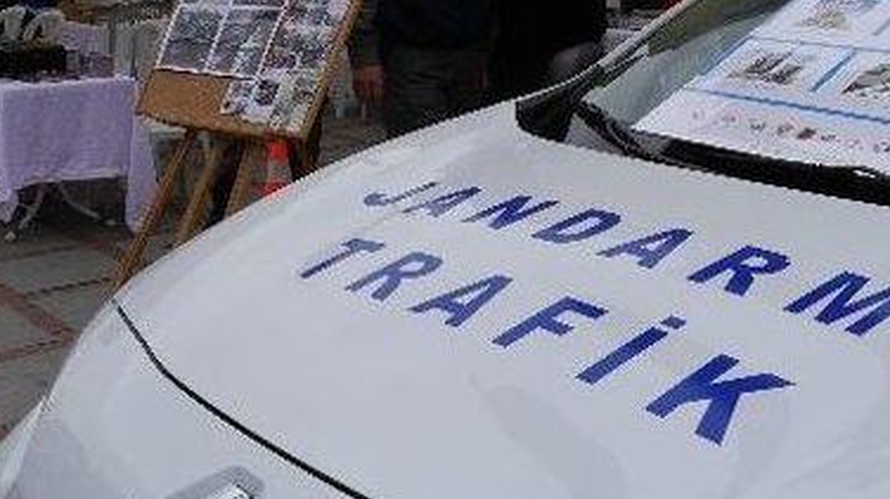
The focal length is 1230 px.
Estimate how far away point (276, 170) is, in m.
3.934
